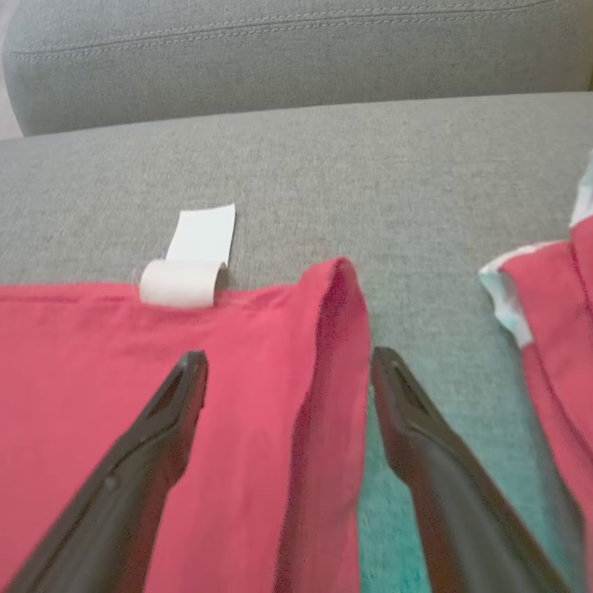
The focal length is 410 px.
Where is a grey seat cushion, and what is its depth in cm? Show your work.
Location: (112, 60)
Edge pixels: (4, 67), (590, 67)
Size in pixels = 590 - 4 = 586 px
Physical size: about 51.5 cm
Depth = focal length * physical size / size in pixels = 410 * 51.5 / 586 = 36.0 cm
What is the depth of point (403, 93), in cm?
32.3
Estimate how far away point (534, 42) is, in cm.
29.7
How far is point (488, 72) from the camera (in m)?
0.308
